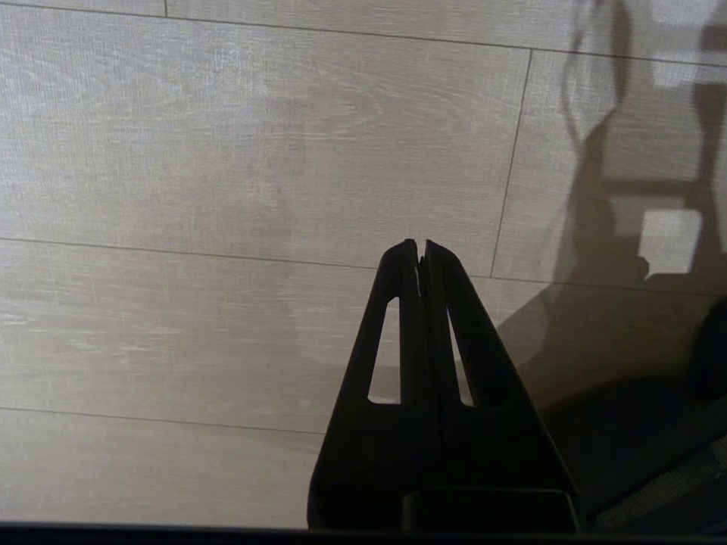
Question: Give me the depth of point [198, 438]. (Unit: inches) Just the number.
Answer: 21.4

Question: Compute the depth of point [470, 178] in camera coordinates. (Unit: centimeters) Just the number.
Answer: 42.5

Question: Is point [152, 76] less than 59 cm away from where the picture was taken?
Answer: Yes.

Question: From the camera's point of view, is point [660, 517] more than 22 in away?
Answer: No.

